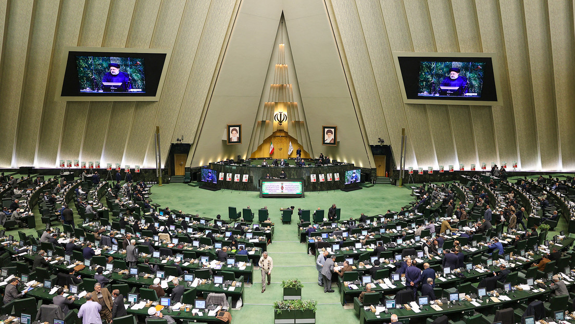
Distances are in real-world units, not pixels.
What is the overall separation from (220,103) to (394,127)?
14070 millimetres

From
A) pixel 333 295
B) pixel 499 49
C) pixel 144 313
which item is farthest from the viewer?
pixel 499 49

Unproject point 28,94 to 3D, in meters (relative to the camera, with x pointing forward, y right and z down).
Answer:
(29.09, -18.95, -4.97)

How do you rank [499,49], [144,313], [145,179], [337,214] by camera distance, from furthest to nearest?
[145,179] → [499,49] → [337,214] → [144,313]

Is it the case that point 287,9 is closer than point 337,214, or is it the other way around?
point 337,214

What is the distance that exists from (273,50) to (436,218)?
21.6 metres

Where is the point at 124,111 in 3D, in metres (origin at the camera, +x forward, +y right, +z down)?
(31.22, -12.81, -3.98)

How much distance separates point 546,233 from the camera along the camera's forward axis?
52.8ft

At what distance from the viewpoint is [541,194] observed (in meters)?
24.1

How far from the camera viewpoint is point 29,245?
48.3ft

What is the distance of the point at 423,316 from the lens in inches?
401

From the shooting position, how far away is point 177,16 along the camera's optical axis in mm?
28344

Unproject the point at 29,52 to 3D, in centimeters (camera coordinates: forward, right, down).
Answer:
(2772, -1794, -764)

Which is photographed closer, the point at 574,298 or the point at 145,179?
the point at 574,298

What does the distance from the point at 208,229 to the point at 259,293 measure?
5.46m

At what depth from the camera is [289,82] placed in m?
36.4

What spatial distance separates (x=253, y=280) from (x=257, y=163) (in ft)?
70.6

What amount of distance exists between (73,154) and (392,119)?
1018 inches

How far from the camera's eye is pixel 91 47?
28172 mm

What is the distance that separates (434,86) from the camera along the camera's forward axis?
29.3 meters

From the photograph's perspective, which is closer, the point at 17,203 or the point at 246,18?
the point at 17,203

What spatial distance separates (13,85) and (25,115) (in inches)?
104

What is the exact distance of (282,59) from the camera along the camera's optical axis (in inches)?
1401
